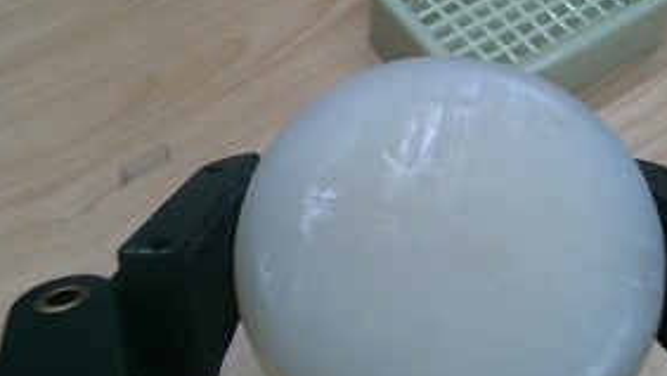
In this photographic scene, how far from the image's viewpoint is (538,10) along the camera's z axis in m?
0.206

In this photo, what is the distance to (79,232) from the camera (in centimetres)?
20.0

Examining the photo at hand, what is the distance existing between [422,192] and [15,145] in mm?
206

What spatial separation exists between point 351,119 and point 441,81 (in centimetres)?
1.5

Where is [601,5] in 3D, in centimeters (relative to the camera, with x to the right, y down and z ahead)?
(11.6, -7.9, 20.7)

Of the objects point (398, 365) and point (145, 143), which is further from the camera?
point (145, 143)

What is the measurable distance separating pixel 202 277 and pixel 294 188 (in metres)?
0.018

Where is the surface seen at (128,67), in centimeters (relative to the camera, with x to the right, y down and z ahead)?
(-9.1, -5.4, 23.4)

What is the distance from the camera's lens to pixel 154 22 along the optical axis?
0.246 metres

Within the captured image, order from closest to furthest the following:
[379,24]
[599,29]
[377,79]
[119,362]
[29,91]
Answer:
[119,362]
[377,79]
[599,29]
[379,24]
[29,91]

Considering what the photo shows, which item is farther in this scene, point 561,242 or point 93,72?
point 93,72

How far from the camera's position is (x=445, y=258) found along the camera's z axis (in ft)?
0.227

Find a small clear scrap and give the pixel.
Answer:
(143, 159)

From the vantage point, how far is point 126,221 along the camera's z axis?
0.200m

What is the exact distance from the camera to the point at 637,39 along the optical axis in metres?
0.196

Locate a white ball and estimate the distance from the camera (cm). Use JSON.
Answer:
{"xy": [450, 244], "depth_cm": 7.0}

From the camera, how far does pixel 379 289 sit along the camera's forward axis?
70 millimetres

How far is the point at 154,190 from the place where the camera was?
0.205 metres

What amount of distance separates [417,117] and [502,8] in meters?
0.159
